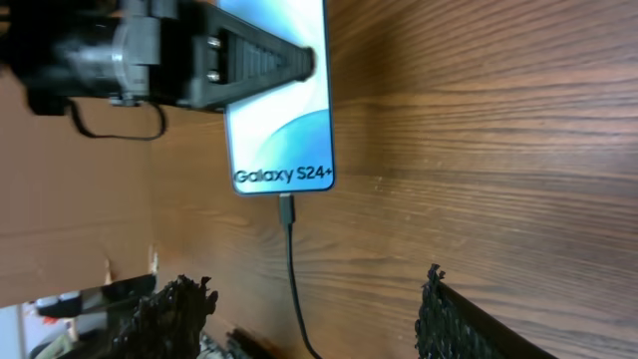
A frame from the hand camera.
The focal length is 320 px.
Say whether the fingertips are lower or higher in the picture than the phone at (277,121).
lower
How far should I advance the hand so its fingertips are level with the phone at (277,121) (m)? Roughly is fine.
0.15
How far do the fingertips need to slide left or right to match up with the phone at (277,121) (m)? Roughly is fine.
0.03 to the left
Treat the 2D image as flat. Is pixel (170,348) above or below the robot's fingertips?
below
